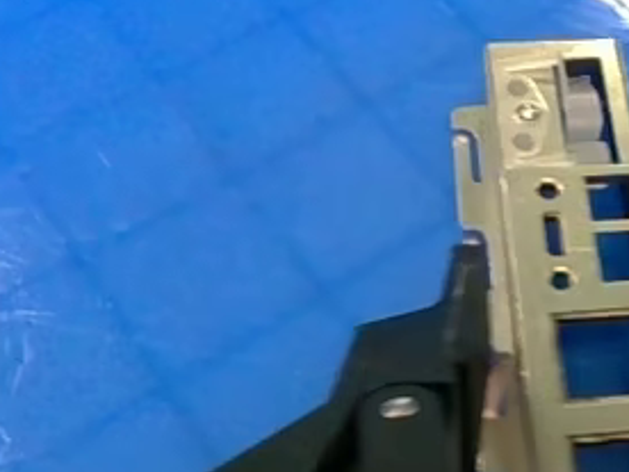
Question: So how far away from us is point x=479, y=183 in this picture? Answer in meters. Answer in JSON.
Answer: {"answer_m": 0.188}

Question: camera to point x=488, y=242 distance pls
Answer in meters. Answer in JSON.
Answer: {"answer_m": 0.179}

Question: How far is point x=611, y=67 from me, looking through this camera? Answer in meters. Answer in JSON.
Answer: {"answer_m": 0.189}

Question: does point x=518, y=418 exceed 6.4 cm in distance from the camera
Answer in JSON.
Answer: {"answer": true}

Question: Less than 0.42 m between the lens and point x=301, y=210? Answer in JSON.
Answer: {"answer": true}

